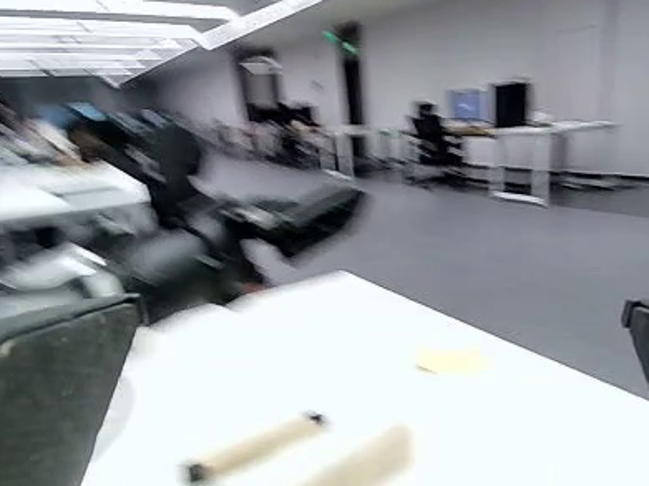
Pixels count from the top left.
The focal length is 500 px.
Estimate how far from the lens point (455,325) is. 0.727 m from the camera.
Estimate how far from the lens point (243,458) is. 0.467 m from the camera.
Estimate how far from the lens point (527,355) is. 0.626 m from the camera.
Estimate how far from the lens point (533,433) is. 0.476 m from the camera.
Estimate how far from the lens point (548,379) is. 0.567 m from the camera.
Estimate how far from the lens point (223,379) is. 0.641 m from the camera.
